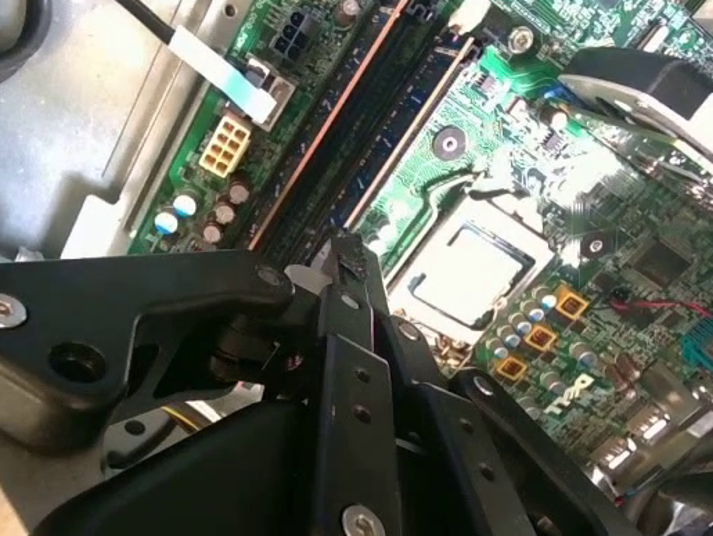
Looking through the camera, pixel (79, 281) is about 8.0 cm away.
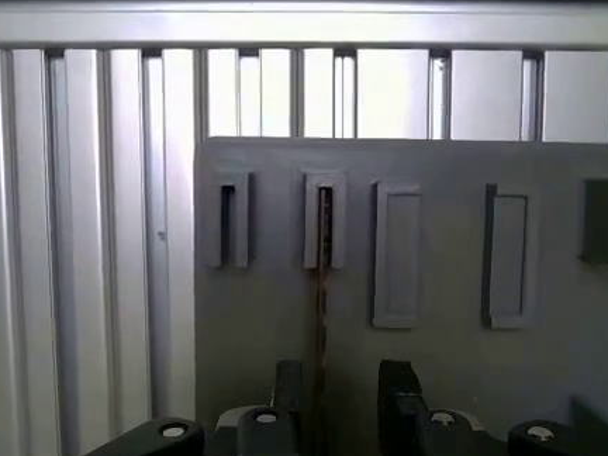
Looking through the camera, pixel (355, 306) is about 22.9 cm away.
